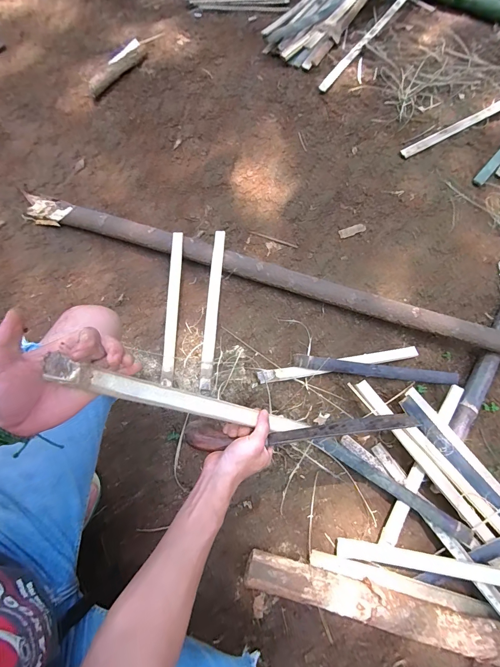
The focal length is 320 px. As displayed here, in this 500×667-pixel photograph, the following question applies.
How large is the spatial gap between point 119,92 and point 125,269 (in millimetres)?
745

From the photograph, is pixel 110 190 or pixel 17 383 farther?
pixel 110 190

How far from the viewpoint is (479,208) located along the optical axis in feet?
3.38

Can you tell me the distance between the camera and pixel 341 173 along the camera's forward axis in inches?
41.22

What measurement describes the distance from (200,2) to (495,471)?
6.462ft

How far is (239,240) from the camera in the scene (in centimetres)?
95.8

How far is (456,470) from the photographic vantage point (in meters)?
0.71

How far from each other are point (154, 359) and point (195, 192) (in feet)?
1.88

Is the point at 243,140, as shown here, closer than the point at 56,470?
No

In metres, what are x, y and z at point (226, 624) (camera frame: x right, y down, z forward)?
(-0.046, 0.564, 0.624)

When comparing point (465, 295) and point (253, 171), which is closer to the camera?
point (465, 295)

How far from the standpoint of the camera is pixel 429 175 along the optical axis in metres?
1.05

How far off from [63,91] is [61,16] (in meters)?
0.52

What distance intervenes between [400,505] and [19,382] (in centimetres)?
74.6

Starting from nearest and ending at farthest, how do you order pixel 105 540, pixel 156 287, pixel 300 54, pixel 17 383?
pixel 17 383, pixel 105 540, pixel 156 287, pixel 300 54

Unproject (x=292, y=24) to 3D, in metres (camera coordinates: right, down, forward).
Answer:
(0.165, -1.192, 1.241)

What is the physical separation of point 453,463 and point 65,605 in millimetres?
748

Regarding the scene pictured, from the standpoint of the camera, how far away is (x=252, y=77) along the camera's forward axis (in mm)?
1194

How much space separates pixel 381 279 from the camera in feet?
3.05

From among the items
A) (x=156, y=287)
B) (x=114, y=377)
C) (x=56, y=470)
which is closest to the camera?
(x=114, y=377)

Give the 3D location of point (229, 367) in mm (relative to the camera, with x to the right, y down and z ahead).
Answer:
(-50, 85, 796)

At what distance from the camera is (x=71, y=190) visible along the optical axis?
1.03 meters

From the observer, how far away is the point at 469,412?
768mm
